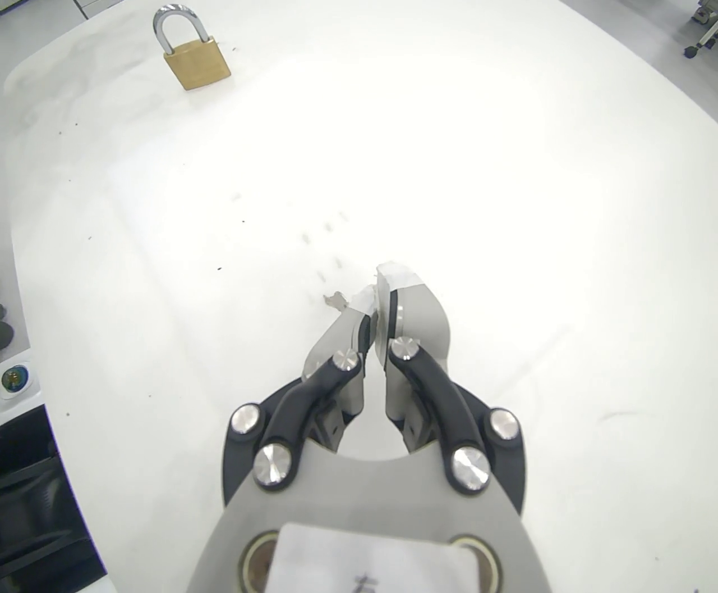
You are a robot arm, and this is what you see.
sensor-to-point at (93, 127) distance	230 millimetres
distance the point at (326, 43) to the padlock seen at (197, 62)	123 millimetres
